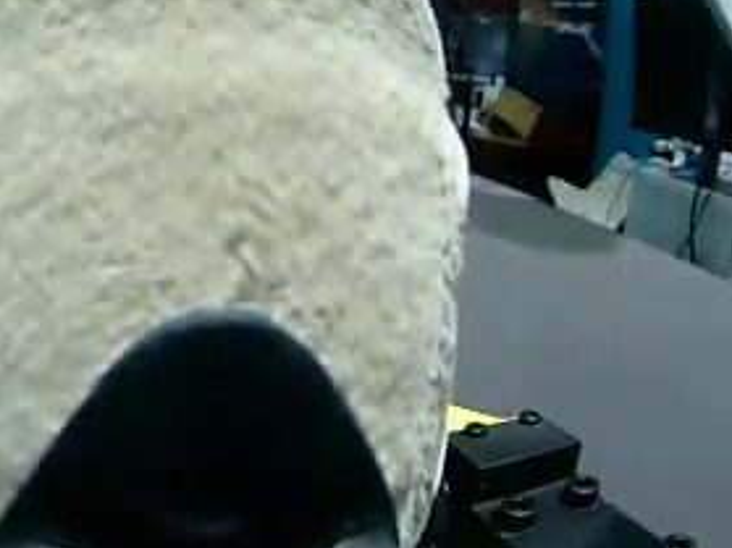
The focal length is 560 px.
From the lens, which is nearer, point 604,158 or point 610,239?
point 610,239

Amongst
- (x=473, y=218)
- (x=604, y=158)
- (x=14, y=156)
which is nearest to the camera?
(x=14, y=156)

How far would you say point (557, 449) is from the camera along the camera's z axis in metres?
0.080

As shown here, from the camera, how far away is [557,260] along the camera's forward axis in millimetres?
342

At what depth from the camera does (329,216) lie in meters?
0.056

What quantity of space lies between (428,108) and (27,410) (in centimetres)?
5.5

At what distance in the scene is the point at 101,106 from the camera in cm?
4.8

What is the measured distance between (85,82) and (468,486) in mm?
72

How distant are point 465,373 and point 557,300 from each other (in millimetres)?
104

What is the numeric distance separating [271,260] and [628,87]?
2.473 m

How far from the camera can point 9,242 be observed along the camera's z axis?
0.045 m

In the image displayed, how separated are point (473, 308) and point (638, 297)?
11.8 cm

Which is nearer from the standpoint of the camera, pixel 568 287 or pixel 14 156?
pixel 14 156

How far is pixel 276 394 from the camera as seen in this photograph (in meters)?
0.052

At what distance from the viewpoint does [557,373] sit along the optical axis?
0.677 feet

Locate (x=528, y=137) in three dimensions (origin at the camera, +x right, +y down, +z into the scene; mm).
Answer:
(1304, -982, 4104)

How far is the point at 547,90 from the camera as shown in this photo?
4177mm

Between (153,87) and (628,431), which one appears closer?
(153,87)

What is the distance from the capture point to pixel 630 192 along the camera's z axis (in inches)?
45.87

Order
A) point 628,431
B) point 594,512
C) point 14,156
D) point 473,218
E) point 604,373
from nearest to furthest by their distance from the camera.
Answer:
point 14,156 → point 594,512 → point 628,431 → point 604,373 → point 473,218

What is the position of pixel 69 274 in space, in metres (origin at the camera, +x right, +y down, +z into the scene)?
(-0.028, 0.000, 0.047)

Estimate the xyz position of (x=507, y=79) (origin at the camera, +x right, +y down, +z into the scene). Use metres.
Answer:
(1.310, -1.594, 4.540)
